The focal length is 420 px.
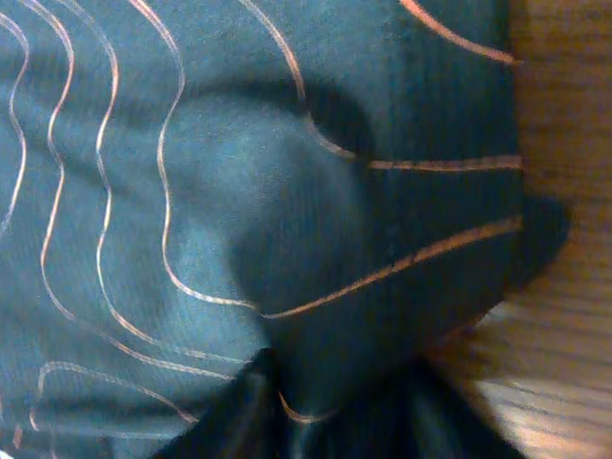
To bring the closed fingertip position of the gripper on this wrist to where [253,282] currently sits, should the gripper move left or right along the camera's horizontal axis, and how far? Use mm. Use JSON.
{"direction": "left", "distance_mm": 18}

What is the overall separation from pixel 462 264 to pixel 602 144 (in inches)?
1.22

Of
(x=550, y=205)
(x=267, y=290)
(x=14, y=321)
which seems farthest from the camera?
(x=14, y=321)

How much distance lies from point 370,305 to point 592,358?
0.148ft

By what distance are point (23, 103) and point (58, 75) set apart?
1.4cm

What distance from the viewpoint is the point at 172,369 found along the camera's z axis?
0.112 meters

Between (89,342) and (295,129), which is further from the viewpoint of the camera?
(89,342)

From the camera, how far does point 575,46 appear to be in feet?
0.204

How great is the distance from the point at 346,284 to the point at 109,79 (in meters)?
0.069

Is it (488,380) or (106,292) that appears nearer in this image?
(488,380)

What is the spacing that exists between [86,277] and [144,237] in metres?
0.024

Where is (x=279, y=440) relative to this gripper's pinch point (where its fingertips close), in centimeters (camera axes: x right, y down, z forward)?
(-1.3, 1.4, 0.1)

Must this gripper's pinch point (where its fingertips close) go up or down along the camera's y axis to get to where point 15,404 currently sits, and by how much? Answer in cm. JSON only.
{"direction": "down", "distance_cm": 2.5}

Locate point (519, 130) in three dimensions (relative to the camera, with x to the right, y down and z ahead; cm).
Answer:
(3.7, -1.7, 6.9)

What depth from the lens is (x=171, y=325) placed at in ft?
0.350

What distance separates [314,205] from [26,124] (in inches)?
3.09

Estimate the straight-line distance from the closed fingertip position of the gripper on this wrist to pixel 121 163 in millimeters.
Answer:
70

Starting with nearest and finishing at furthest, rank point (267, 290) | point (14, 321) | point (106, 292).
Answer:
1. point (267, 290)
2. point (106, 292)
3. point (14, 321)

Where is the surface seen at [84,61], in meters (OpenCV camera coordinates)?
(-0.049, -0.037, 0.095)

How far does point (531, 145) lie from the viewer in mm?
69

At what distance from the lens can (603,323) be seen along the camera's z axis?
0.074m

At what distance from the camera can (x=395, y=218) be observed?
0.252 ft

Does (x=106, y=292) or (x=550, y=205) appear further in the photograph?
(x=106, y=292)

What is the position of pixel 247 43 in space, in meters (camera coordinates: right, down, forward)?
(-0.011, -0.035, 0.079)

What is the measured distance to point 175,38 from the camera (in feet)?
0.278

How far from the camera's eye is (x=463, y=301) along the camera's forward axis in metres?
0.079

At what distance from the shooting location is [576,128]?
0.066m
